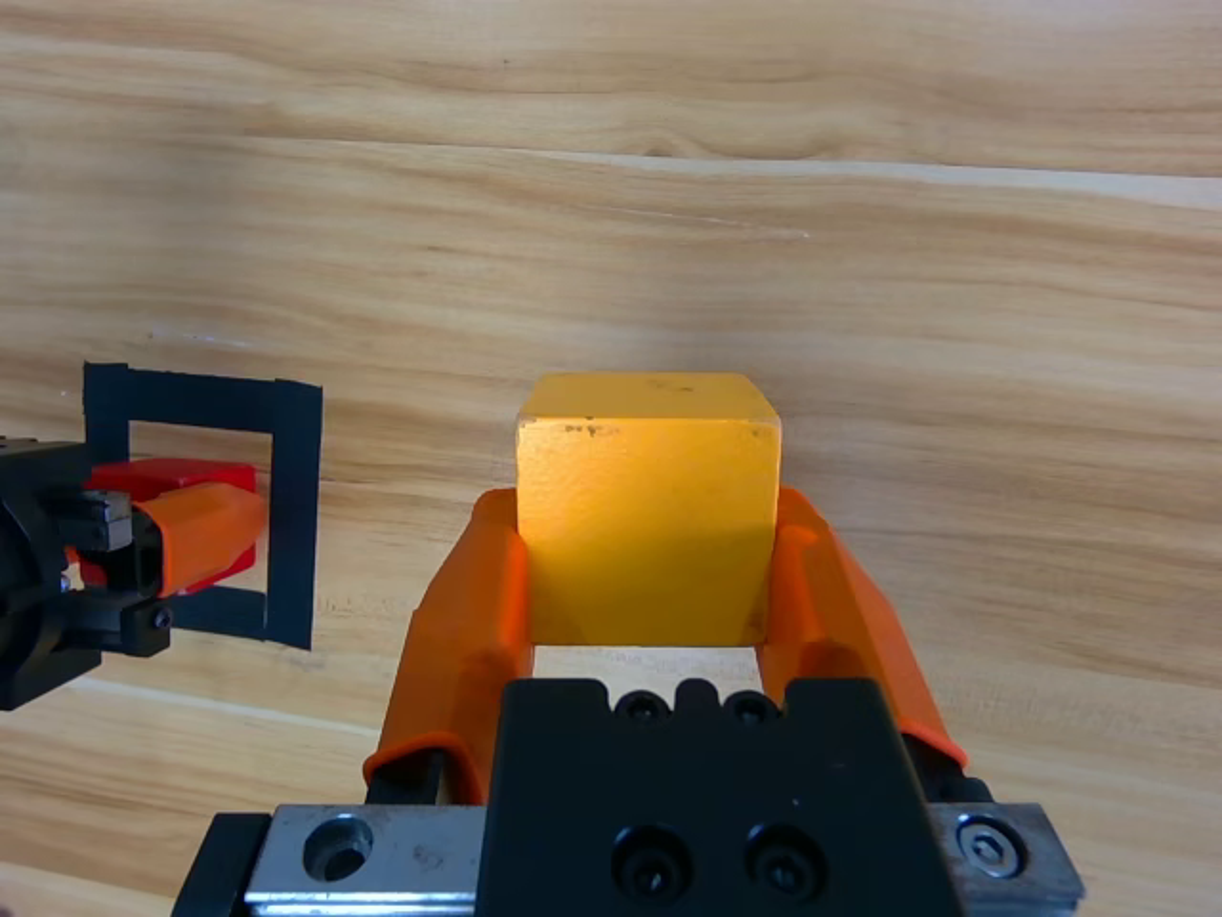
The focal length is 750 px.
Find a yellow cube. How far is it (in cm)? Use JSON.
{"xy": [646, 469], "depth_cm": 12.1}
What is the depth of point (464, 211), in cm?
25.9
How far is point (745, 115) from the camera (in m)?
0.241
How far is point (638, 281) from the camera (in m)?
0.253
